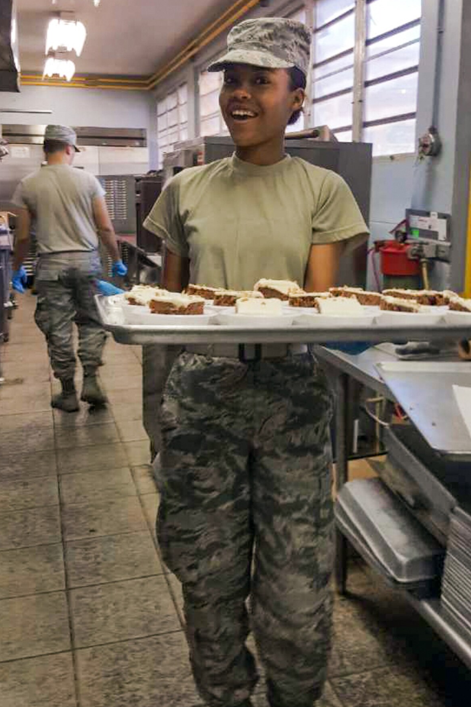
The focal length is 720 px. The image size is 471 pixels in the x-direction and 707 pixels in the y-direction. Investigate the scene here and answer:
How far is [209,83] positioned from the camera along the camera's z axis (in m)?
8.59

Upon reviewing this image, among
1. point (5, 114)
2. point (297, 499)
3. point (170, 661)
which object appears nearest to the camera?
point (297, 499)

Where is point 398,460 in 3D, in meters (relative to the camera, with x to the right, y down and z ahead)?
(0.48, 0.31, 2.10)

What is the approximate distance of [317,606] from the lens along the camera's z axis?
1.52 m

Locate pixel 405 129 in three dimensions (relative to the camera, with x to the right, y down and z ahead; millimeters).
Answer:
(992, -1303, 4199)

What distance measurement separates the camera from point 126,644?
216cm

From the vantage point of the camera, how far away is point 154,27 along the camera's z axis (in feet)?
25.7

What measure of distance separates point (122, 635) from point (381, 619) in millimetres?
826

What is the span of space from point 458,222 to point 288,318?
7.86 feet

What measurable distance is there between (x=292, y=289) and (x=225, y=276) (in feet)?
0.51

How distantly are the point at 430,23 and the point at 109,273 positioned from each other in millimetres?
5921

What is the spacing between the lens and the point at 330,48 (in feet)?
17.4

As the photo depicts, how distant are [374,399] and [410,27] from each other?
7.09 ft

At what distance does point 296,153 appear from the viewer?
3.53 m

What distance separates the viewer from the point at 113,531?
2.91m

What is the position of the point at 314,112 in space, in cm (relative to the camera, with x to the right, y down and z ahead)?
(62, -190, 569)

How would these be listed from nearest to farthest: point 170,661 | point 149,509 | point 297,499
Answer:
point 297,499
point 170,661
point 149,509

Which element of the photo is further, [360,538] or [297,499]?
[360,538]

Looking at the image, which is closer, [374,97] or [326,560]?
[326,560]

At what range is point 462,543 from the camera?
1697 mm

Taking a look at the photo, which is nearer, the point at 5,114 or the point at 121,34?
the point at 121,34

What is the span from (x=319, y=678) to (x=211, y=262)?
0.94 metres

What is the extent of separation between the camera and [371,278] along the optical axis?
14.5 ft
